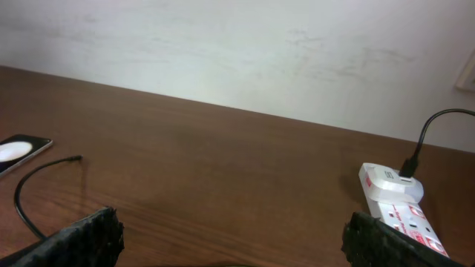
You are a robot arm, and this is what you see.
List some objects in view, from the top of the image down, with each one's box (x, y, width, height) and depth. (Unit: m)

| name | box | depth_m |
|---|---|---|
| black cable | [399, 108, 76, 69] | 0.332 |
| black and white device | [0, 134, 53, 43] | 0.387 |
| black cable | [14, 155, 68, 85] | 0.289 |
| white power strip | [359, 163, 89, 94] | 0.309 |

